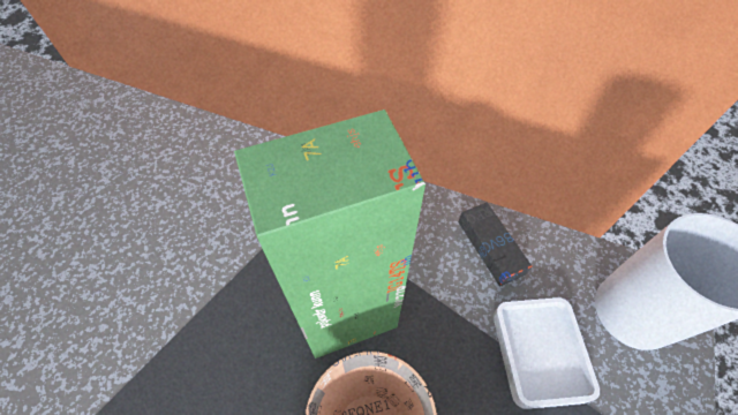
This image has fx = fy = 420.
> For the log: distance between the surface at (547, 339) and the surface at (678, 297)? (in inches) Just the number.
4.7
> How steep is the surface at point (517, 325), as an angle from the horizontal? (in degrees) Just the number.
0
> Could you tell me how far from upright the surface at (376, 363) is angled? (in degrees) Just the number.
7
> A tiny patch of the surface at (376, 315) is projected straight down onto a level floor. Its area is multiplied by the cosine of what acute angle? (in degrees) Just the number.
90
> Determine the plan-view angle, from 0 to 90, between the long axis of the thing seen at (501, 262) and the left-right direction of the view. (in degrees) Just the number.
66
